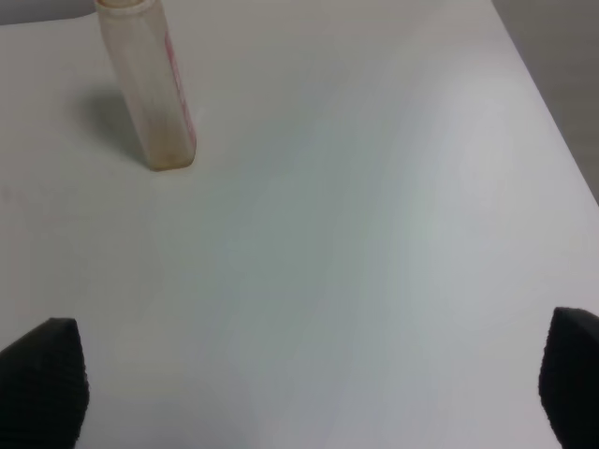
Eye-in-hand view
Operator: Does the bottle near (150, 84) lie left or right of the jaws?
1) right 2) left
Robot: 2
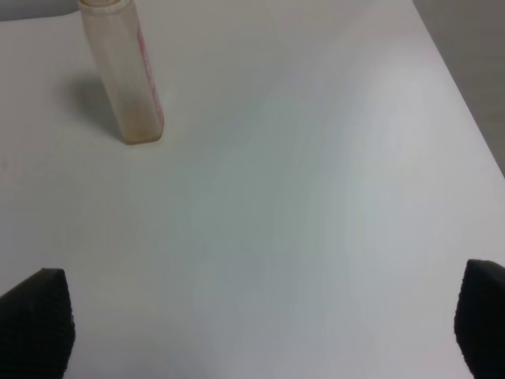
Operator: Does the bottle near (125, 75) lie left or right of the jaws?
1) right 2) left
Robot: 2
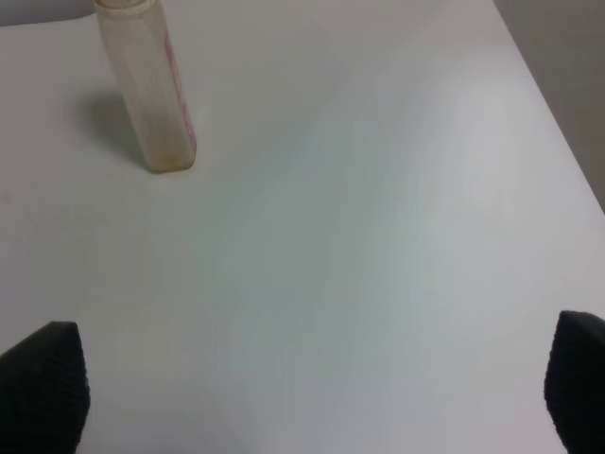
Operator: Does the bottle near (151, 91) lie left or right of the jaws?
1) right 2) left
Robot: 2
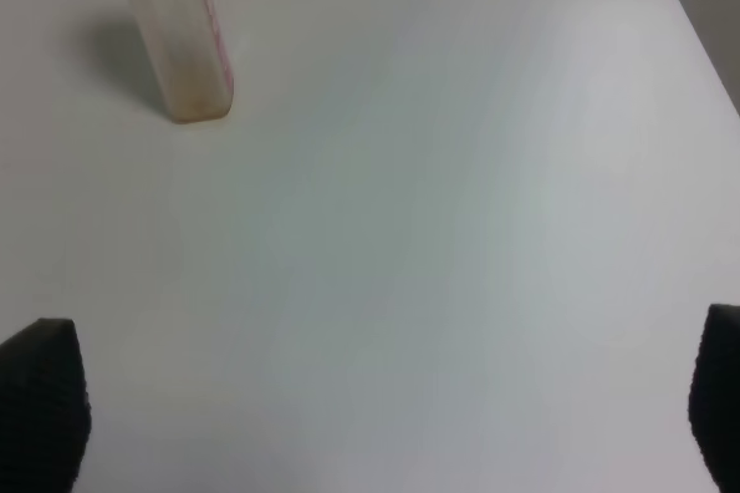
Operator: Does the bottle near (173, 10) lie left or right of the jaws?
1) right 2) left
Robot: 2
